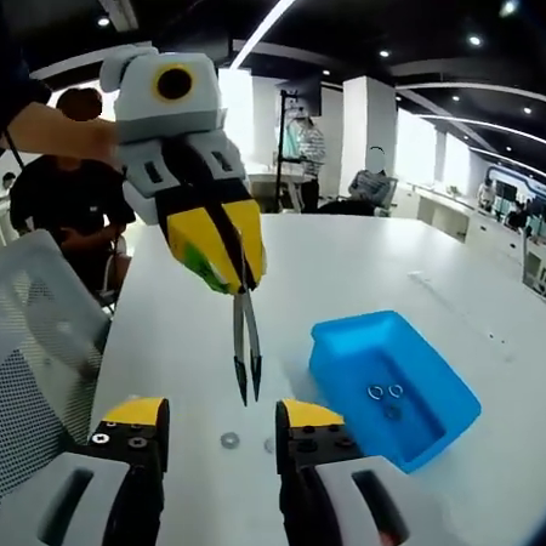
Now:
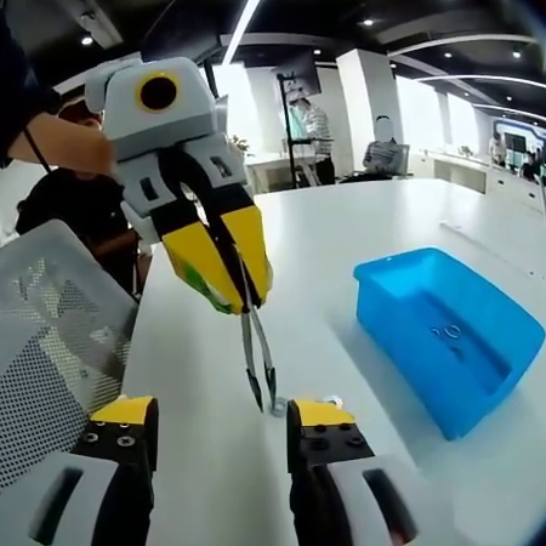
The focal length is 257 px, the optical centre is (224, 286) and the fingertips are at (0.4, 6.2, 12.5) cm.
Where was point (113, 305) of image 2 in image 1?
[85, 317]
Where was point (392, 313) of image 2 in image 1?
[340, 371]
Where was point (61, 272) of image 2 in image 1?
[40, 281]
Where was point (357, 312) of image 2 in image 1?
[309, 366]
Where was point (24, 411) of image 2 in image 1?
[7, 421]
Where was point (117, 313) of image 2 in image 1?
[88, 326]
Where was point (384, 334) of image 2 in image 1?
[329, 389]
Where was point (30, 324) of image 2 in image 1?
[14, 333]
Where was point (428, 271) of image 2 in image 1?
[384, 331]
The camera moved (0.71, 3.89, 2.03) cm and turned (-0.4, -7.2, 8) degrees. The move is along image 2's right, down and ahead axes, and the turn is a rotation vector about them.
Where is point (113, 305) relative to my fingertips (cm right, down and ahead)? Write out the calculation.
Same point in image 1: (85, 317)
Lens distortion: too large to triangulate
Estimated depth ≈ 29.5 cm
Right of the camera ≈ -13.7 cm
Down from the camera ≈ 2.4 cm
From the fingertips = (right, down, depth) − fingertips = (-13.7, 2.4, 29.5) − (0.4, 6.2, 12.5) = (-14.1, -3.8, 17.0) cm
Between the fingers? no
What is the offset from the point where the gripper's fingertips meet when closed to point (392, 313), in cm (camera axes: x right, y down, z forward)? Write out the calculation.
Same point in image 1: (340, 371)
Lens distortion: too large to triangulate
Estimated depth ≈ 16.2 cm
Right of the camera ≈ 12.5 cm
Down from the camera ≈ 2.1 cm
From the fingertips = (right, down, depth) − fingertips = (12.5, 2.1, 16.2) − (0.4, 6.2, 12.5) = (12.1, -4.1, 3.7) cm
Between the fingers? no
